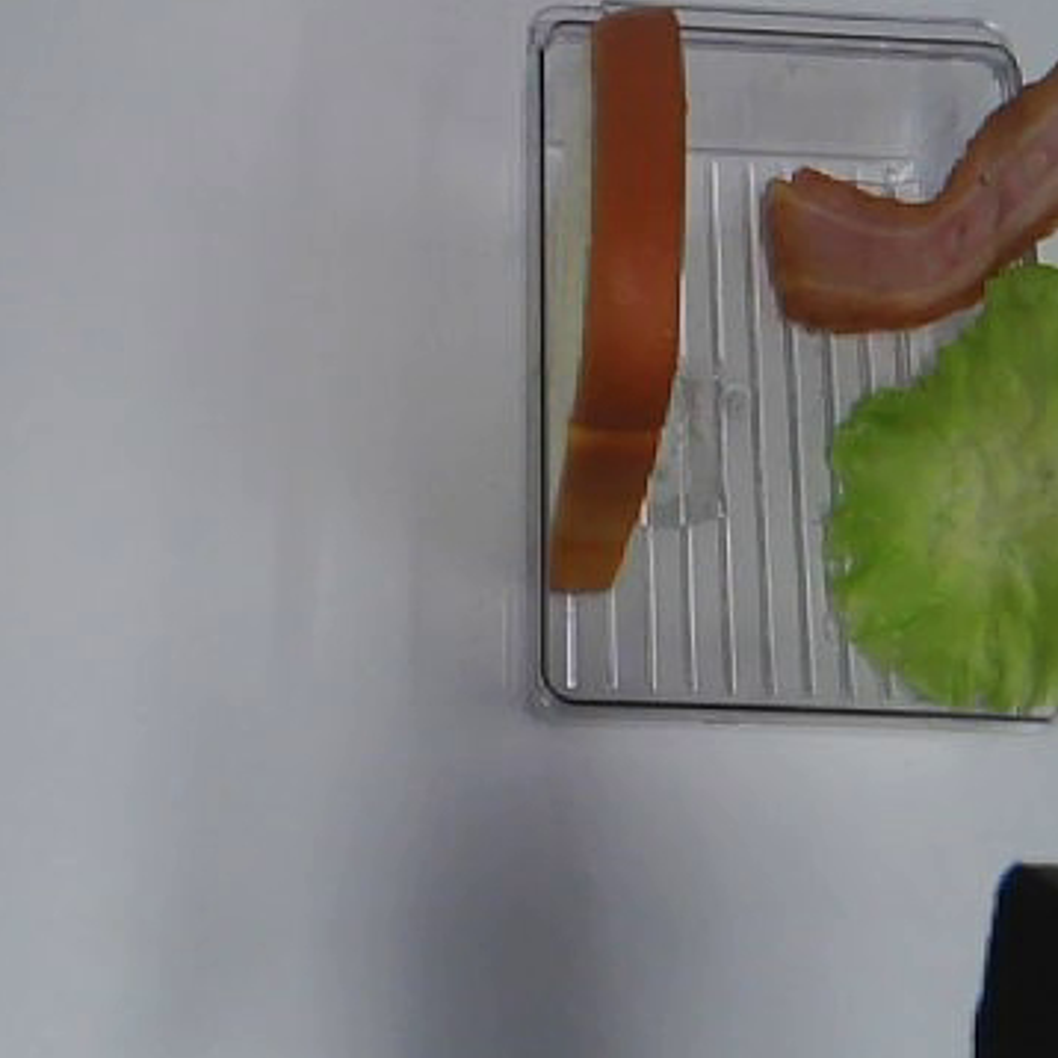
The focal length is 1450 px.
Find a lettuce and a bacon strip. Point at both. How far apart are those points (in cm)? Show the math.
Lettuce: at (994, 483), depth ≈ 39.3 cm
Bacon strip: at (858, 258), depth ≈ 43.2 cm
Offset in the image plane ≈ 7.3 cm
Depth offset = 43.2 - 39.3 = 3.9 cm
Straight-line distance = √(offset in the image plane² + depth offset²) = √(7.3² + 3.9²) = 8.3 cm
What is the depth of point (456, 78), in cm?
44.6
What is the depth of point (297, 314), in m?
0.42
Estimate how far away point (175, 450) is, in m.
0.41
